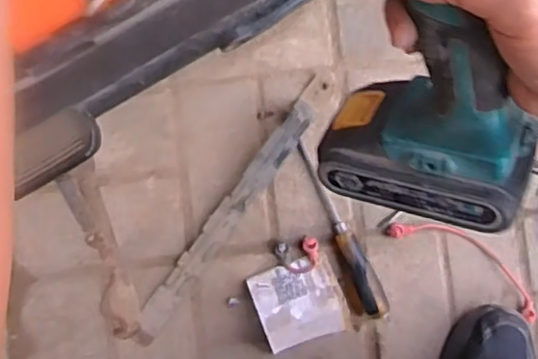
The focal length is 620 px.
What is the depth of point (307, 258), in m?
0.713
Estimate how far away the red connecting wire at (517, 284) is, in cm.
74.3
